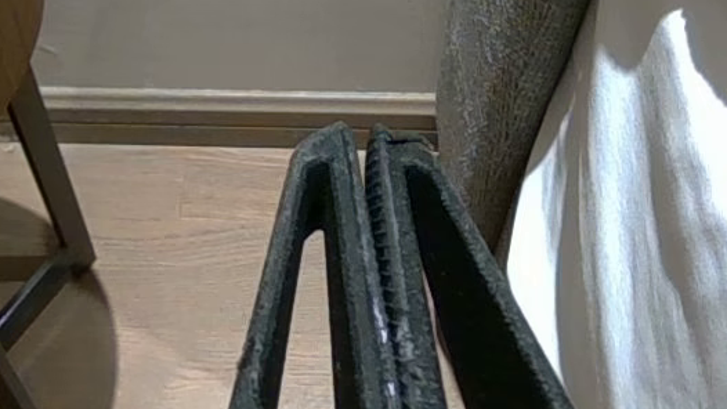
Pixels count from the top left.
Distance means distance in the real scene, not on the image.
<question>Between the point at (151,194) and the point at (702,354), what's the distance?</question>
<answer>Approximately 93.3 cm</answer>
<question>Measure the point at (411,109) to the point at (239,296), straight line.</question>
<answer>Approximately 32.5 cm</answer>
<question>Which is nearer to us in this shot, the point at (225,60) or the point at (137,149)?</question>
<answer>The point at (225,60)</answer>
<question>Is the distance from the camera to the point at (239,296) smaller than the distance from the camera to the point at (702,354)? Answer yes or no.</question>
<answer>No</answer>
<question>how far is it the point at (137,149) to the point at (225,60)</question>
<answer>Approximately 24.2 cm</answer>
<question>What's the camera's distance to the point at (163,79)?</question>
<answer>Approximately 108.4 cm</answer>
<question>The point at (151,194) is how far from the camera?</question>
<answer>Approximately 116.7 cm</answer>
